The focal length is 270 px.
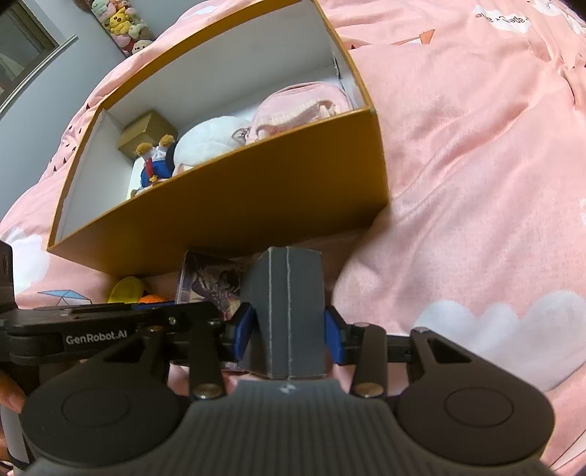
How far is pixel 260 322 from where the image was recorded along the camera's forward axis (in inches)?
5.04

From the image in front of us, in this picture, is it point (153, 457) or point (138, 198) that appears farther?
point (138, 198)

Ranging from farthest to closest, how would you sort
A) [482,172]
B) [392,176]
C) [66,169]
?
1. [66,169]
2. [392,176]
3. [482,172]

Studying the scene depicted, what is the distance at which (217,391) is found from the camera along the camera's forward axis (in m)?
0.056

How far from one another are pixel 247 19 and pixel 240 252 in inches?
9.39

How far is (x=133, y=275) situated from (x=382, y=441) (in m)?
0.290

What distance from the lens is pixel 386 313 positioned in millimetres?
152

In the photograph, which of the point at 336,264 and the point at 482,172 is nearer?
the point at 482,172

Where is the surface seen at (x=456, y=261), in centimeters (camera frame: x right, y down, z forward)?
(8.5, 0.8, 12.1)

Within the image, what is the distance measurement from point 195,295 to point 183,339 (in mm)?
116

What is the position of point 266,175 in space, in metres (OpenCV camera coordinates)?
(-0.011, -0.036, 0.135)

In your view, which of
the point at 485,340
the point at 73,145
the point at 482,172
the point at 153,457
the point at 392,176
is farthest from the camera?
the point at 73,145

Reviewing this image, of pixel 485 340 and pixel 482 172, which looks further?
pixel 482 172

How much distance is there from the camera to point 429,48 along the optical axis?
0.631 ft

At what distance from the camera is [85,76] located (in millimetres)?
1148

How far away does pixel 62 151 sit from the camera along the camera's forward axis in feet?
1.434

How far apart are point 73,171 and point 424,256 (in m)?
0.340

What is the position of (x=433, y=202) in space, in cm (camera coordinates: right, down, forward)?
(8.6, -2.6, 14.6)

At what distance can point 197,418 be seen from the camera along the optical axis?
0.152ft

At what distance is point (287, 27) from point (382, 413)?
318 millimetres

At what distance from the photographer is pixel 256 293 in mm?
141

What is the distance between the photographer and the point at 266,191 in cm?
14.9

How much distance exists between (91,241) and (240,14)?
10.12 inches
